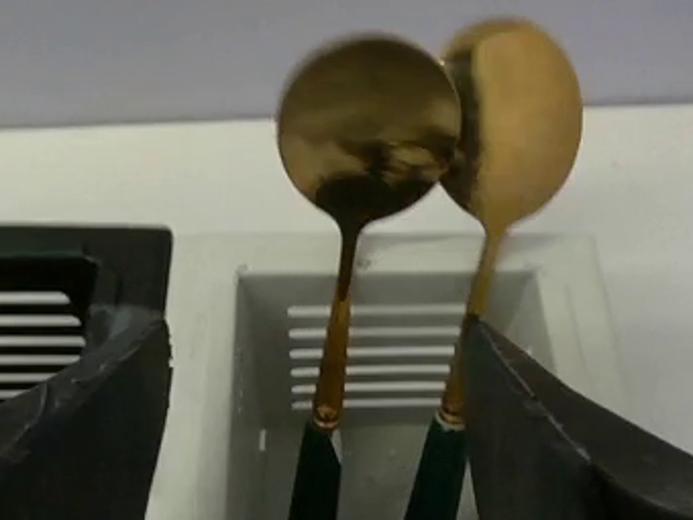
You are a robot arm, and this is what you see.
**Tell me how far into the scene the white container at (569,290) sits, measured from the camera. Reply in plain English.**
In camera coordinates, the white container at (569,290) has a depth of 19.5 centimetres.

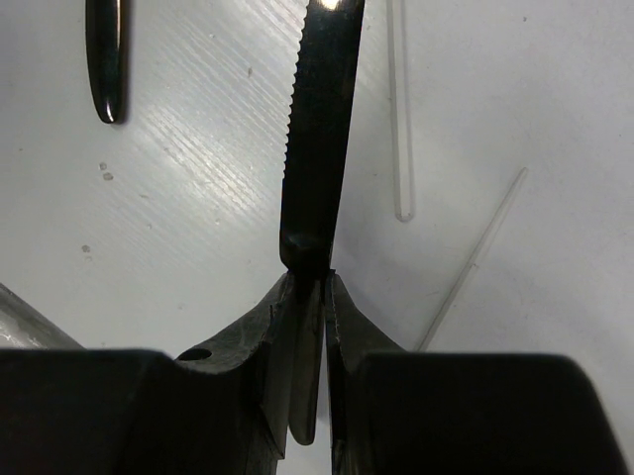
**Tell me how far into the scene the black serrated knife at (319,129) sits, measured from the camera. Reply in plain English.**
In camera coordinates, the black serrated knife at (319,129) has a depth of 11.9 centimetres.

